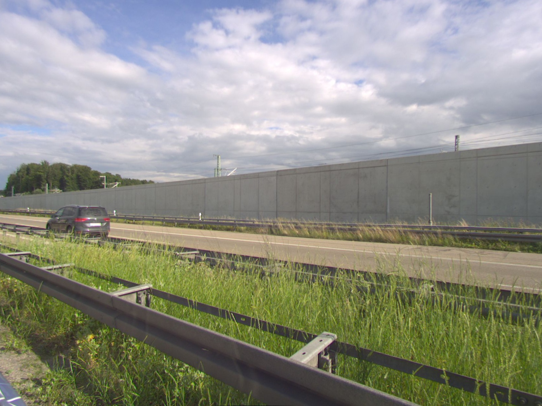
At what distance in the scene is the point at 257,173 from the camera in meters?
32.2

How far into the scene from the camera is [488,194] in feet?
68.2

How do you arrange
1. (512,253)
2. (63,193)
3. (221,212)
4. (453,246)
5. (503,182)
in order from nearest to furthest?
(512,253) → (453,246) → (503,182) → (221,212) → (63,193)

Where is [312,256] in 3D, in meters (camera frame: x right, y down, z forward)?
(1.37, 1.74, 11.36)

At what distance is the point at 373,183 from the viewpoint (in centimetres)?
2520

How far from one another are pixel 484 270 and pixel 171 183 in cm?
3689

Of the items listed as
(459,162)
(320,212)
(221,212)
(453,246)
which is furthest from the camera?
(221,212)

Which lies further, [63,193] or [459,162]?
[63,193]

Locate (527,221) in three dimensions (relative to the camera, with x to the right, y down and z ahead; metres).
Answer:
(14.31, 0.98, 19.64)

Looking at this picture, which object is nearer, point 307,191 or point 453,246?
point 453,246

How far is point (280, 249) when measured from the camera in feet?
43.6

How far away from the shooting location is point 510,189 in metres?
20.1

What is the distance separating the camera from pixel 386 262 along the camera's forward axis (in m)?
10.3

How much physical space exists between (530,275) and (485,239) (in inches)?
319

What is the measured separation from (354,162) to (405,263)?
55.0 ft

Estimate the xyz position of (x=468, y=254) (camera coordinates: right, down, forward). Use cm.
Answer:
(725, 184, 1278)

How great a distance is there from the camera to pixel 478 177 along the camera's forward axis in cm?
2108

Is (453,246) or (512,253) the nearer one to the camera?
(512,253)

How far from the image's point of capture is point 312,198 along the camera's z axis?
2838 cm

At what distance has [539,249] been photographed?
568 inches

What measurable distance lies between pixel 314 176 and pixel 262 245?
14527 millimetres

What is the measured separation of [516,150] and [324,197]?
12.6 meters

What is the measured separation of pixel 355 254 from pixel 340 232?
7.95 m
